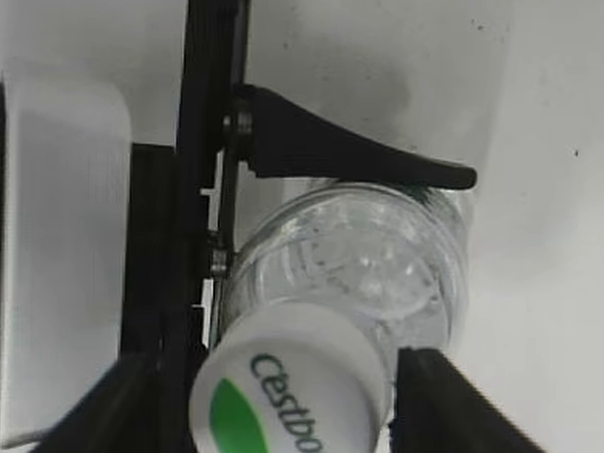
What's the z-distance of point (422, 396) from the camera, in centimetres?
10.1 cm.
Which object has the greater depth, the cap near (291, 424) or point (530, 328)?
Point (530, 328).
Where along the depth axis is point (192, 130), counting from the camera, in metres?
0.208 m.
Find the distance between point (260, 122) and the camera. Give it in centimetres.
20.9 cm.
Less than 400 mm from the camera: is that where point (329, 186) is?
Yes.
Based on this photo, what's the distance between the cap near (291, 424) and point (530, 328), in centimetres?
19.2 cm.
